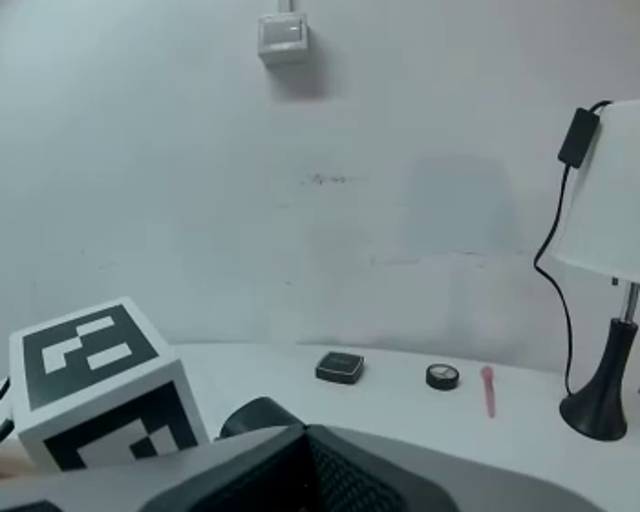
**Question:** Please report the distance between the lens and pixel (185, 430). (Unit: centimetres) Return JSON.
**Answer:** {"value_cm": 9.4}

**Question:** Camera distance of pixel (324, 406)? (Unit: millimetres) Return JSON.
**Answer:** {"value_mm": 338}

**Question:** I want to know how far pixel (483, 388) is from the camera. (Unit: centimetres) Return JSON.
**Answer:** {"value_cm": 34.9}

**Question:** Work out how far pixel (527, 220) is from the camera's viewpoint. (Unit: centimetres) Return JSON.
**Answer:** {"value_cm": 48.3}

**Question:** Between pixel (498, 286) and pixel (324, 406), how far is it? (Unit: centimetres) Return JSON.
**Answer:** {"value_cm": 41.3}

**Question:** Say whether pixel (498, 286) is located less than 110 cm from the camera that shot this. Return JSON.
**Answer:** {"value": true}

